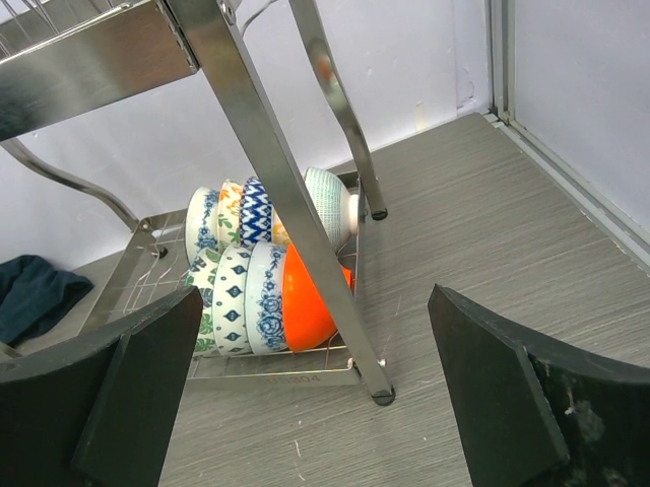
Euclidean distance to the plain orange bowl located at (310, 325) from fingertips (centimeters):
21
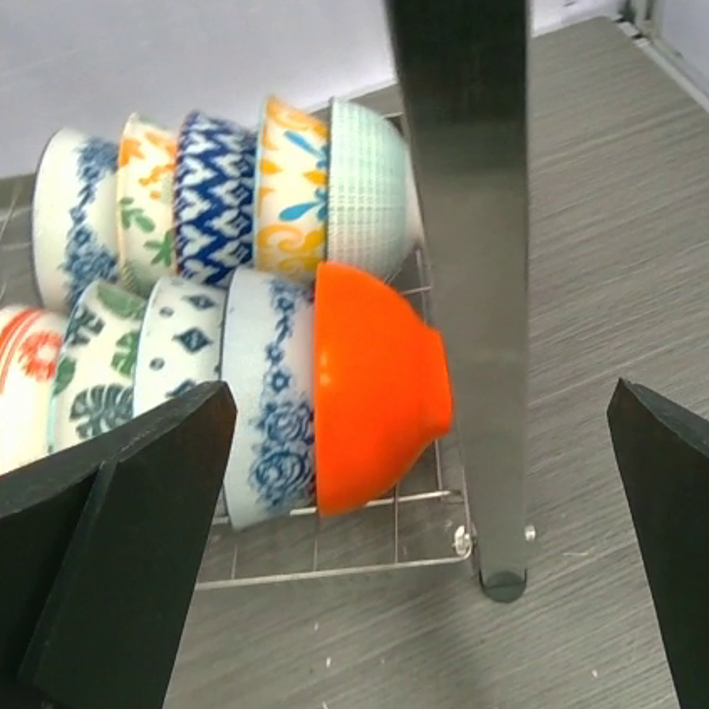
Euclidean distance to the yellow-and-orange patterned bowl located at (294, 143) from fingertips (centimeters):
21
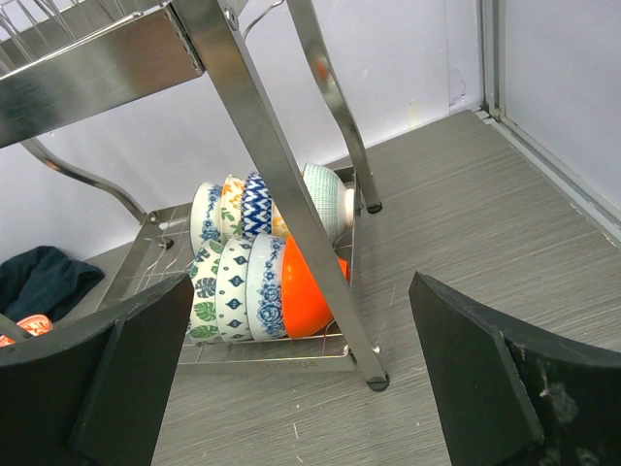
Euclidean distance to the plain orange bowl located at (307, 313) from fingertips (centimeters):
21
